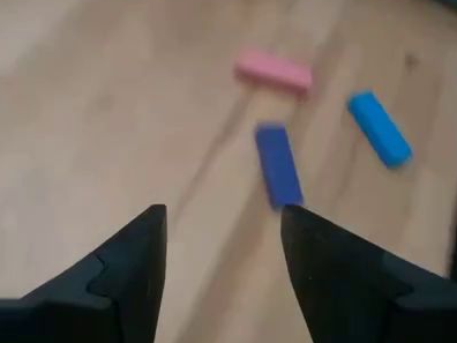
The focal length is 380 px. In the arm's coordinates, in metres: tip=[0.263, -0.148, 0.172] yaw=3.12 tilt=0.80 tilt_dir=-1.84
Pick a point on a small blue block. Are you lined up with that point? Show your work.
Small blue block: at (376, 125)
Spot straight below the gripper: (139, 284)
Gap right in the picture ≈ 0.220 m
Gap up in the picture ≈ 0.150 m
Picture right, in the arm's axes = (cos(yaw), sin(yaw)) = (cos(3.12), sin(3.12)) = (-1.000, 0.022)
Picture up, in the arm's axes = (-sin(yaw), cos(yaw)) = (-0.022, -1.000)
Move = gap right · picture right + gap up · picture up = 0.220 · (-1.000, 0.022) + 0.150 · (-0.022, -1.000) = (-0.223, -0.145) m
Target = tip + move = (0.263, -0.148) + (-0.223, -0.145) = (0.040, -0.293) m
Distance to move = √((-0.223)² + (-0.145)²) = 0.266 m
Lined up (within 0.02 m)? 0.266 ≥ 0.02, so no
